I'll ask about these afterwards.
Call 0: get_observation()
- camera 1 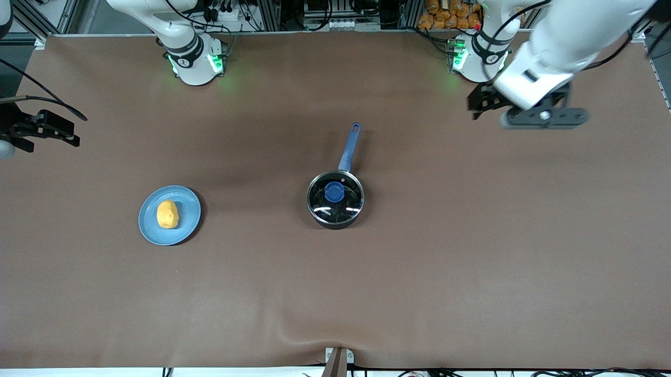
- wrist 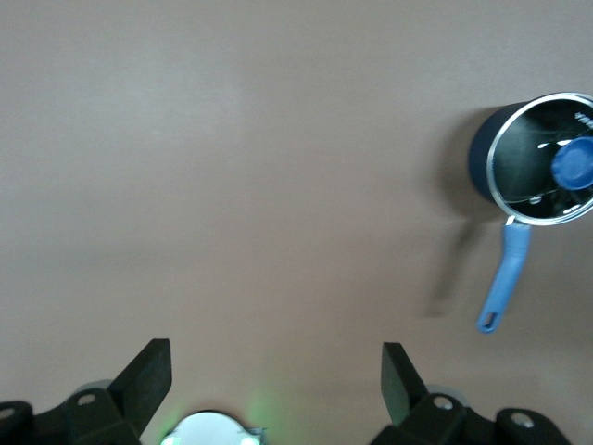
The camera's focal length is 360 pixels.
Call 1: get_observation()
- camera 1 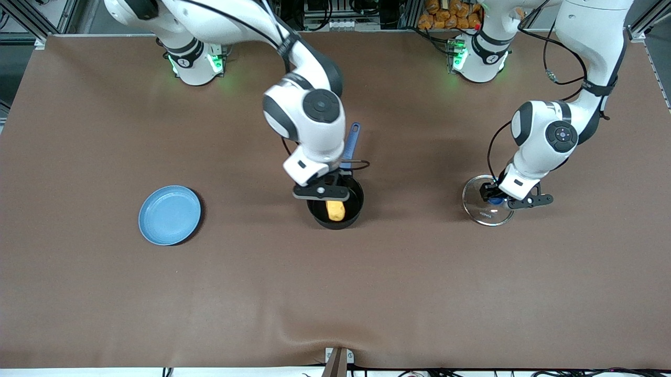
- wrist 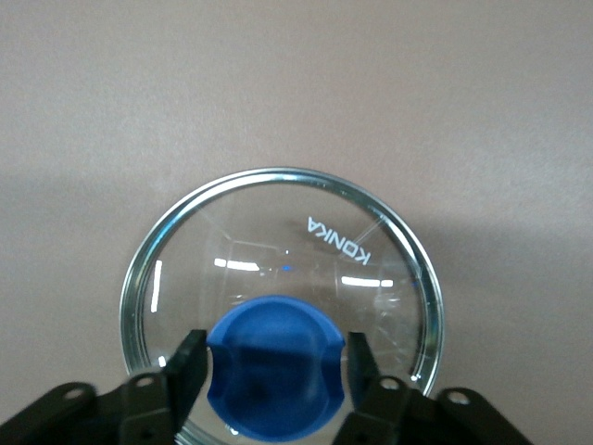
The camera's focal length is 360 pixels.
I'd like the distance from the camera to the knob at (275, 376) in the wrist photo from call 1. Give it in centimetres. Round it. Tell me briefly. Roughly 15 cm from the viewpoint.
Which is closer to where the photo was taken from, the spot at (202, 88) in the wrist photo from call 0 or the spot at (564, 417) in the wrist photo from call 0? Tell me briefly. The spot at (202, 88) in the wrist photo from call 0 is in front.
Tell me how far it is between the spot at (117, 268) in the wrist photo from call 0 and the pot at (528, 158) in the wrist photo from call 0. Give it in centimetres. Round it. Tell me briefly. Roughly 69 cm in a straight line.
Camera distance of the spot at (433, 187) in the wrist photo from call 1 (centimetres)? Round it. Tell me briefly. It's 19 cm away.
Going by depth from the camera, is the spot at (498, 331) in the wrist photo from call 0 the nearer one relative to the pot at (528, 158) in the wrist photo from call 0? No
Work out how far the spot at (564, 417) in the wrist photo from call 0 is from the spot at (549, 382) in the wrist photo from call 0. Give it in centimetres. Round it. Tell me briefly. That's roughly 8 cm.
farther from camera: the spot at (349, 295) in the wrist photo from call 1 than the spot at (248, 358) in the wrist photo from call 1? Yes
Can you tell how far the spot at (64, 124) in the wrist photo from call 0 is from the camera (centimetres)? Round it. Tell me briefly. It's 57 cm away.
